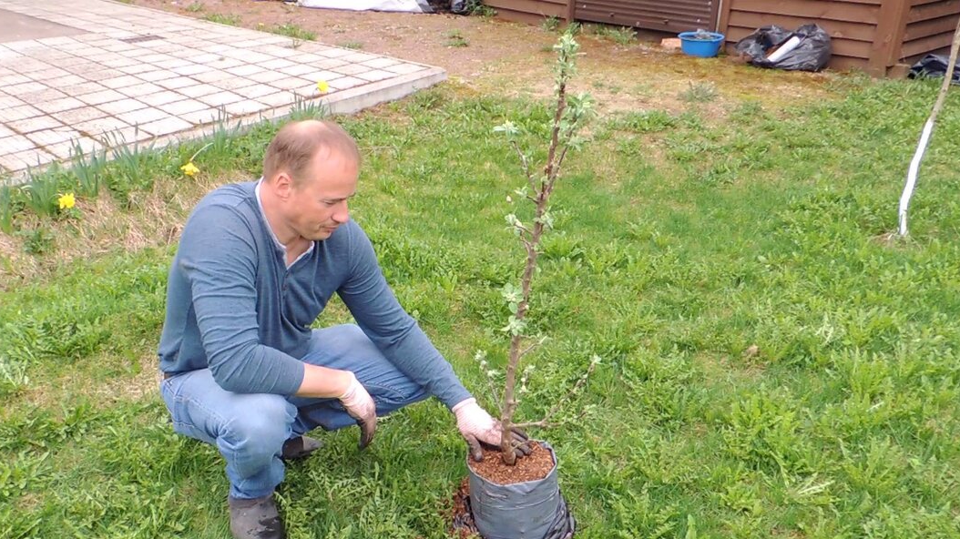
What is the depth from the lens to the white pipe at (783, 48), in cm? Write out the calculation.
Opposite edges: (769, 62), (800, 37)
True span across the view ~ 38.5 cm
Span in pixels = sqrt((800 - 769)**2 + (62 - 37)**2) = 40 px
Focal length ~ 800 px
Depth = focal length * true span / span in pixels = 800 * 38.5 / 40 = 770.0 cm
